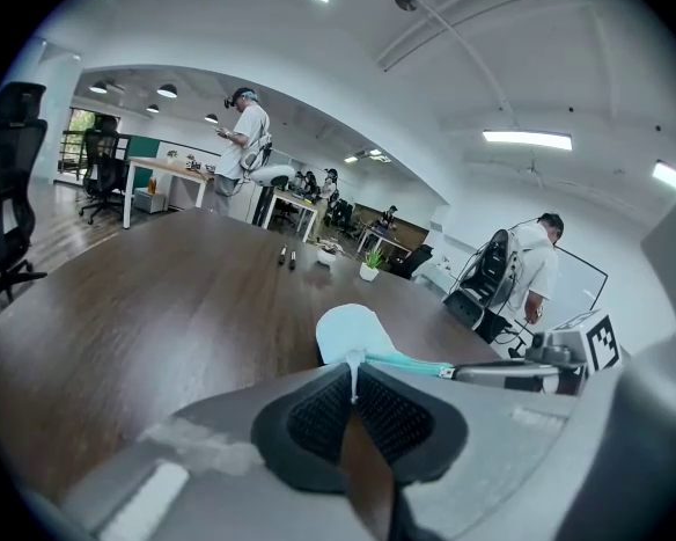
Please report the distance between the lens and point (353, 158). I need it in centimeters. About 503.6 cm from the camera.
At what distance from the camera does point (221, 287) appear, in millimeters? Estimated at 272 mm.
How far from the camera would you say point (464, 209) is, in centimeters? Approximately 292.4 cm.
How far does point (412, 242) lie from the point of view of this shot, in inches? Around 158.5 in.
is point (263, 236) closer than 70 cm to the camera Yes
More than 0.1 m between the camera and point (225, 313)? Yes
